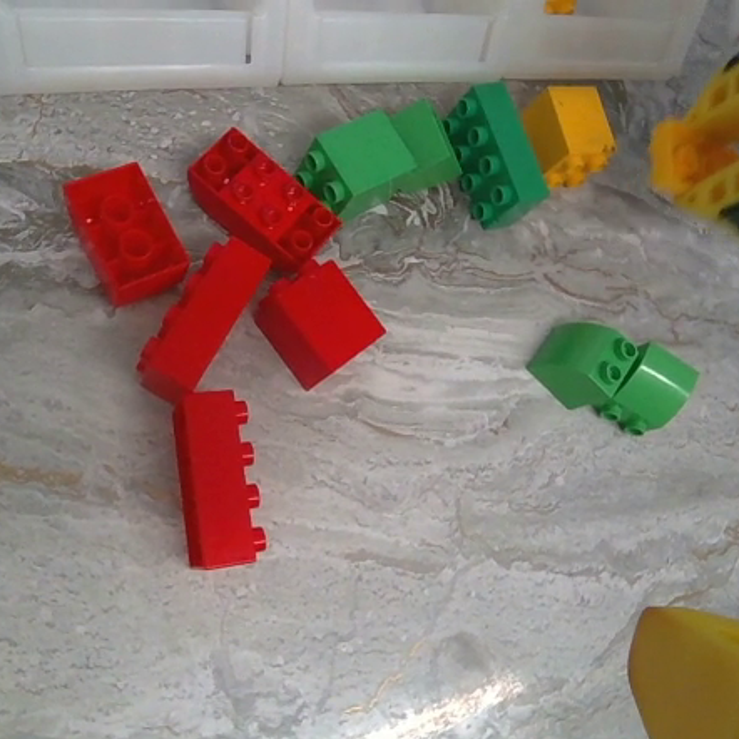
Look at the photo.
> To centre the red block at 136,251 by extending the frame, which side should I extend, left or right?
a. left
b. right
a
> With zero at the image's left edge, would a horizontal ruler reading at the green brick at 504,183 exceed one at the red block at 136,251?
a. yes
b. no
a
